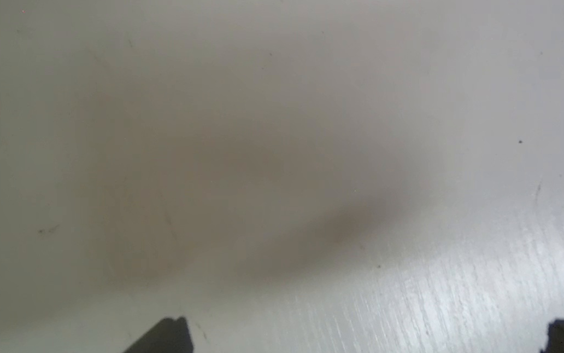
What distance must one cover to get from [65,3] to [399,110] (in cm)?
12.0

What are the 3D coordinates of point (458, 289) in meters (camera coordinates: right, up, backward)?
(0.071, -0.042, -0.140)

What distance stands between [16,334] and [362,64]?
0.481 feet

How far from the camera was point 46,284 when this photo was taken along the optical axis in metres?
0.15

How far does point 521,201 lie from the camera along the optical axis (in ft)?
0.43

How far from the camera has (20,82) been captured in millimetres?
143

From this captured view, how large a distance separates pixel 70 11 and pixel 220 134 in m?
0.06

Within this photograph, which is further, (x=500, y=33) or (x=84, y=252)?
(x=84, y=252)

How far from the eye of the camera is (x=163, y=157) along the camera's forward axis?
14.2 centimetres

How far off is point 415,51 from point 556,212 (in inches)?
3.36

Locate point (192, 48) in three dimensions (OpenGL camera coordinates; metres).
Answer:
(-0.030, 0.043, -0.136)

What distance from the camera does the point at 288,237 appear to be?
0.468 ft

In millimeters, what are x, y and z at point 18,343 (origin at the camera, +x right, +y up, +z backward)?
(-85, -51, -155)

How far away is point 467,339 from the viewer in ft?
0.47

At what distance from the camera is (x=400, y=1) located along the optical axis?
0.13 metres

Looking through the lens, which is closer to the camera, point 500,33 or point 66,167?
point 500,33

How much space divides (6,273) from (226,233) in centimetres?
7.1

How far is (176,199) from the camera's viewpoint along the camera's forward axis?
0.14 meters

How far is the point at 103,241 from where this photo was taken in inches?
5.82

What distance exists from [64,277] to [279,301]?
0.07 metres
